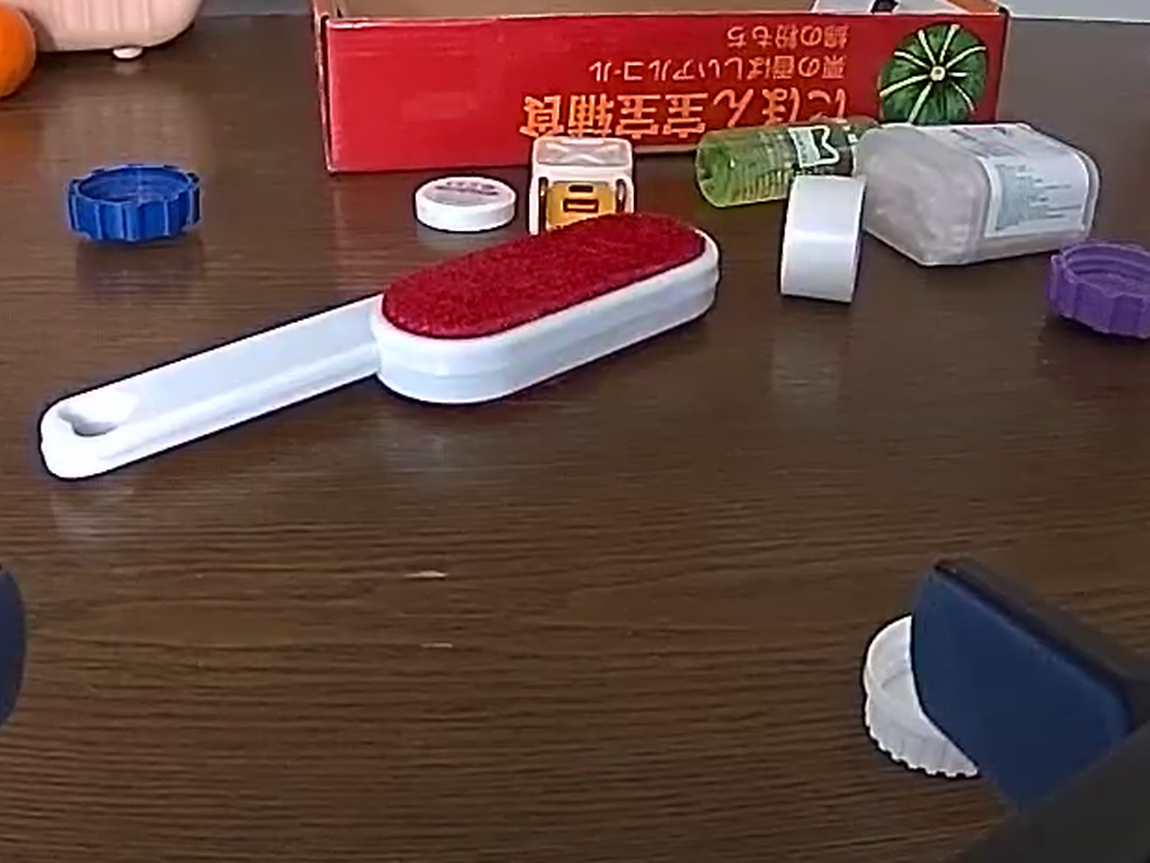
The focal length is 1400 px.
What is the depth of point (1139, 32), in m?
0.926
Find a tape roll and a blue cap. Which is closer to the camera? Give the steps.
Tape roll: pixel (826, 209), depth ~ 47.6 cm
Blue cap: pixel (131, 202), depth ~ 53.3 cm
Depths: 47.6 < 53.3
Answer: tape roll
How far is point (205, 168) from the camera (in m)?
0.632
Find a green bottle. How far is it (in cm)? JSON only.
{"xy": [742, 168], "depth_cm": 57.5}
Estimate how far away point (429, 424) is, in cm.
41.4
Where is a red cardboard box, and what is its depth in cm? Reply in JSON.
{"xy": [463, 51], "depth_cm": 60.6}
